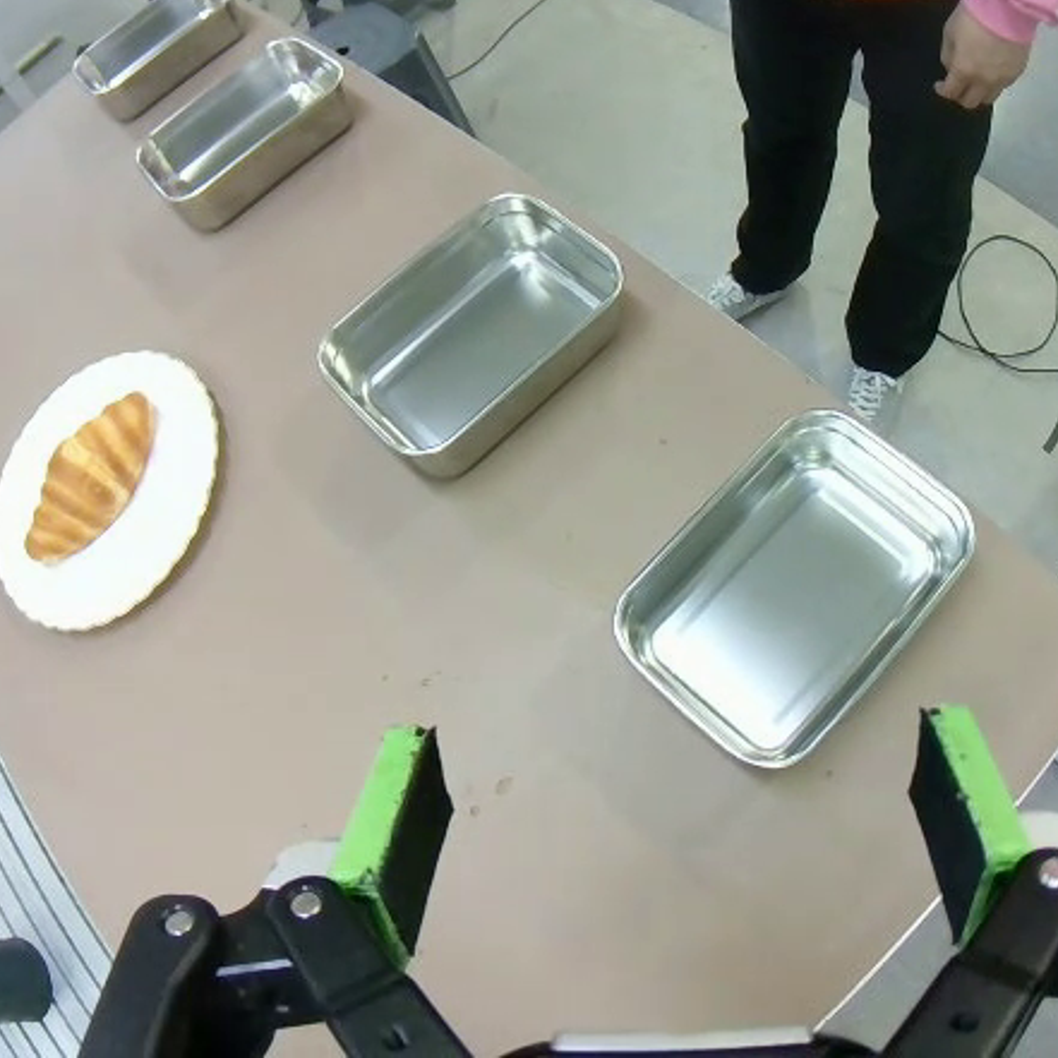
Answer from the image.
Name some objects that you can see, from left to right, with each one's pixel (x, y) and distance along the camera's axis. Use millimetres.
croissant: [94, 473]; 529 mm
silver metal tray: [243, 135]; 704 mm
gray plastic stool: [375, 39]; 1423 mm
silver metal tray: [469, 339]; 587 mm
silver metal tray: [785, 598]; 498 mm

